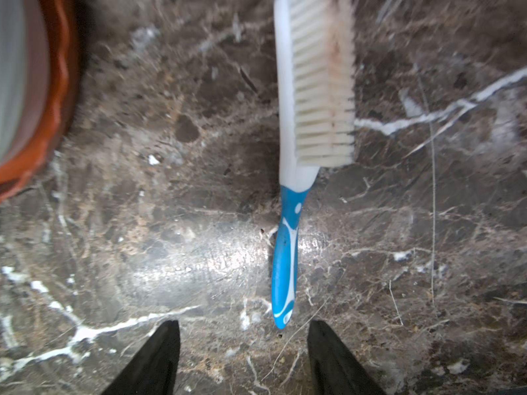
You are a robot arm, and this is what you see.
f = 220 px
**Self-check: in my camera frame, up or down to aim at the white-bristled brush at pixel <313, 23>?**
up

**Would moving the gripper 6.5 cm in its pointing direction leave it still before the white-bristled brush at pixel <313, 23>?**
yes

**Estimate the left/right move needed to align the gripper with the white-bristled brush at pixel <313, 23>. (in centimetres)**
3.9 cm to the right

